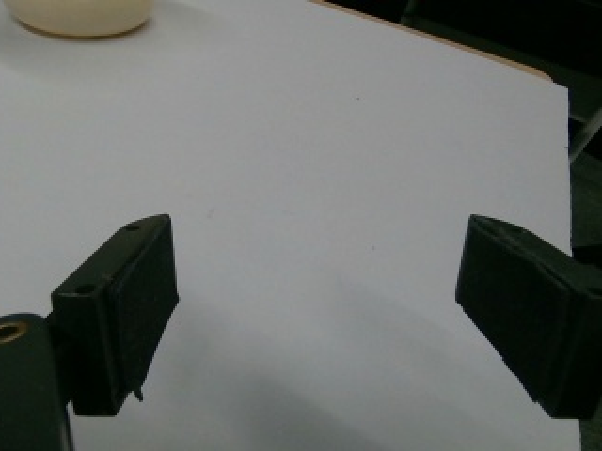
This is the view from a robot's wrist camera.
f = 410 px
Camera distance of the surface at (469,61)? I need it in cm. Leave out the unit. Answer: 37.0
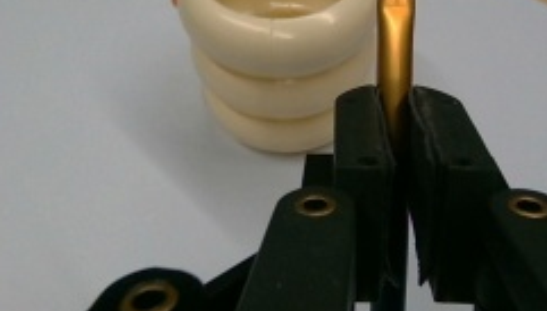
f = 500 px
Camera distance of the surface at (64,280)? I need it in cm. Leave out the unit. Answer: 27.1
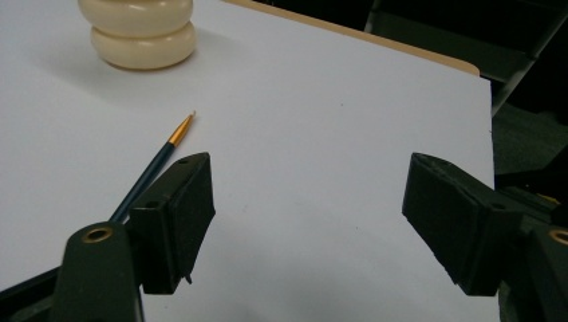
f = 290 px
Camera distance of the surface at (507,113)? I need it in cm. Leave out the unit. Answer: 161.4
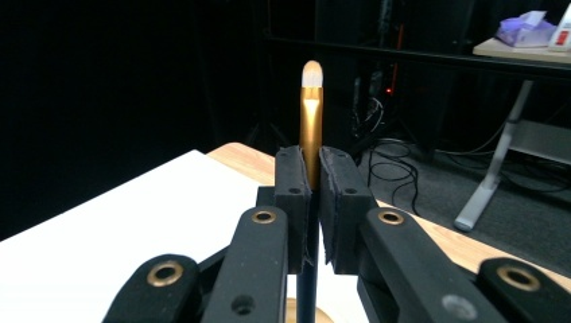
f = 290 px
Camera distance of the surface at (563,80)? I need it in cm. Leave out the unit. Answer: 71.6
